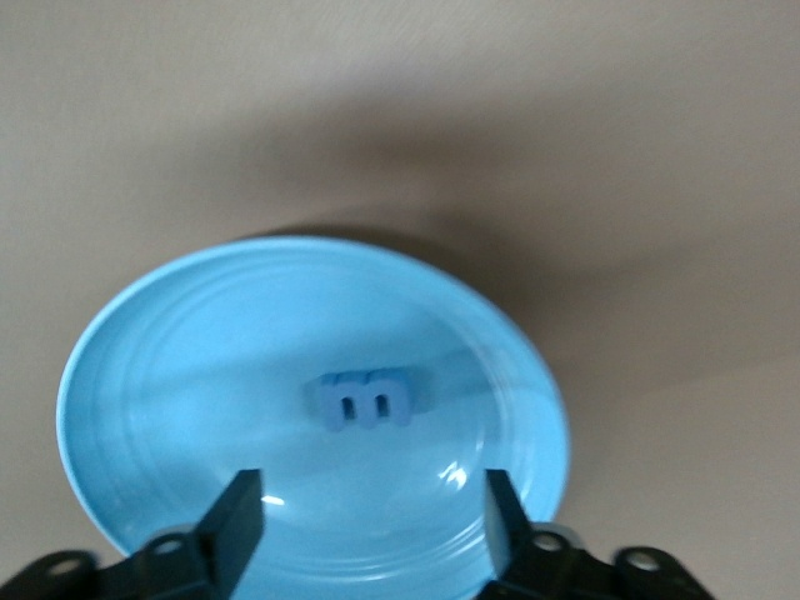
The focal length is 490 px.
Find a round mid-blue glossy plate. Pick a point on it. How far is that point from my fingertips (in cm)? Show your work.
Where the fingertips would meet: at (373, 488), depth ≈ 16.4 cm
Round mid-blue glossy plate: at (175, 375), depth ≈ 19.1 cm
Ahead = object depth - fingertip depth = 19.1 - 16.4 = 2.7 cm
Right of the fingertips ≈ -8.0 cm
Down from the fingertips ≈ -3.4 cm
Total distance = √(ahead² + right² + down²) = √(2.7² + (-8.0)² + (-3.4)²) = 9.1 cm
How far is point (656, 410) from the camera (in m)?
0.206
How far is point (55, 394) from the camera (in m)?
0.203
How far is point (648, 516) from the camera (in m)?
0.232
